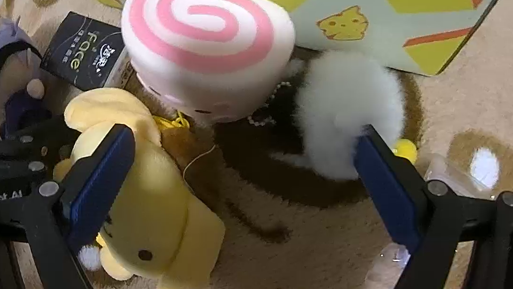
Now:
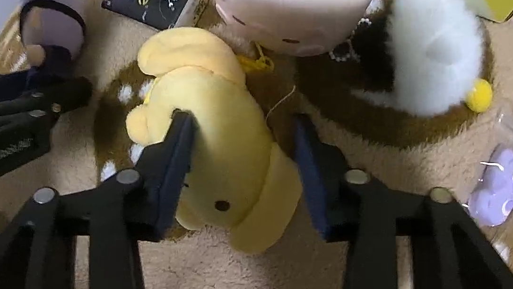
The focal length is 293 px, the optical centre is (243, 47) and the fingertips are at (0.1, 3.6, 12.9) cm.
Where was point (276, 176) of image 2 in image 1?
[194, 229]
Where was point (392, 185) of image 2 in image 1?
[313, 242]
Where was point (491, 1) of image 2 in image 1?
[419, 58]
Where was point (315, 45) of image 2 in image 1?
[226, 115]
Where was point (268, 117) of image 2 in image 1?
[185, 174]
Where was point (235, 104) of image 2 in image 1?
[150, 159]
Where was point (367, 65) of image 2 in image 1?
[285, 128]
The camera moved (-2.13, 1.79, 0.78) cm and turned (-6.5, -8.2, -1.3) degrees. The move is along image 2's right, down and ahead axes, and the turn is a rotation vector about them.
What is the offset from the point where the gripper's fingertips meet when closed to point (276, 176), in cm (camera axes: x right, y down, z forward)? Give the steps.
Match in image 1: (194, 229)
Lens distortion: too large to triangulate
Estimated depth: about 11.0 cm
Right of the camera: about 1.3 cm
Down from the camera: about 5.2 cm
Offset = (right, down, depth) - fingertips = (1.3, 5.2, 11.0) - (0.1, 3.6, 12.9) = (1.2, 1.6, -1.9) cm
Is that point where the fingertips would close? maybe
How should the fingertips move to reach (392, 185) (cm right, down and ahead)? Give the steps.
Match in image 1: (313, 242)
Lens distortion: too large to triangulate
Estimated depth: about 11.6 cm
Right of the camera: about 7.2 cm
Down from the camera: about 6.6 cm
Offset = (right, down, depth) - fingertips = (7.2, 6.6, 11.6) - (0.1, 3.6, 12.9) = (7.1, 3.0, -1.3) cm
Is that point where the fingertips would close? no
